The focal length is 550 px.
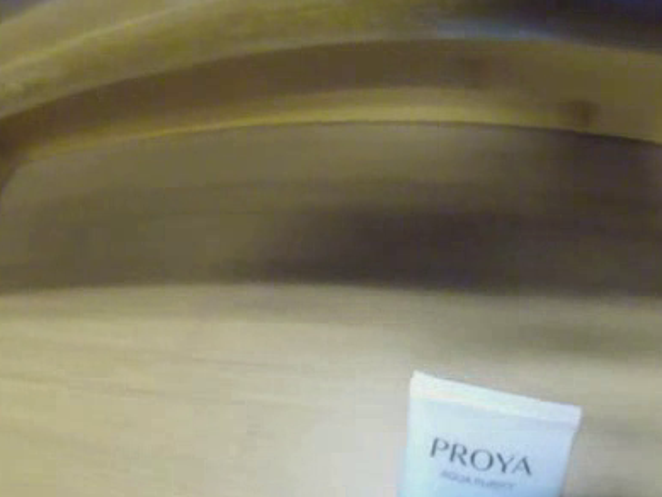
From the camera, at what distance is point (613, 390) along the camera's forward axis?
5.09 inches

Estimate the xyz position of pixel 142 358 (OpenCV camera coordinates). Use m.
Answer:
(-0.065, 0.038, 0.176)

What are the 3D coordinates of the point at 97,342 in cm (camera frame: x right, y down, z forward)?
(-8.6, 3.3, 18.5)

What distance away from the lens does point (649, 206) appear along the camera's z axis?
16.2 cm

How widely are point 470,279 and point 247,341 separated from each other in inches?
2.82

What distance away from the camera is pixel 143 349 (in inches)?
7.00

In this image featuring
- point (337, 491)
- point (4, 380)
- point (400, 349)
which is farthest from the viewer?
point (4, 380)

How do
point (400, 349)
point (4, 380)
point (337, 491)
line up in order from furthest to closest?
point (4, 380)
point (400, 349)
point (337, 491)

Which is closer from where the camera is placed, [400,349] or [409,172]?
[400,349]

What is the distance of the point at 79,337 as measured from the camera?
0.190 metres

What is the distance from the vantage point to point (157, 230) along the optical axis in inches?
8.22

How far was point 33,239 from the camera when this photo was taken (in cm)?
23.3

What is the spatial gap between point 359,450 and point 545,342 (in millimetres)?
63

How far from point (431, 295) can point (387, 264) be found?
19mm

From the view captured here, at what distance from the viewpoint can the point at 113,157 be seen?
0.813 feet

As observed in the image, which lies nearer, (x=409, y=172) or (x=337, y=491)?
(x=337, y=491)

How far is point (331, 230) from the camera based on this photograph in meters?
0.185

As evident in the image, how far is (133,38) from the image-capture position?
3.53 inches

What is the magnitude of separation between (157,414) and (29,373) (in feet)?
0.230

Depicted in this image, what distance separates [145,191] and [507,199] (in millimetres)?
146

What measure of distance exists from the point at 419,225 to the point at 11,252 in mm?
192

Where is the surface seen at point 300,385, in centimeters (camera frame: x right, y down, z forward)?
(-0.9, 4.5, 15.5)
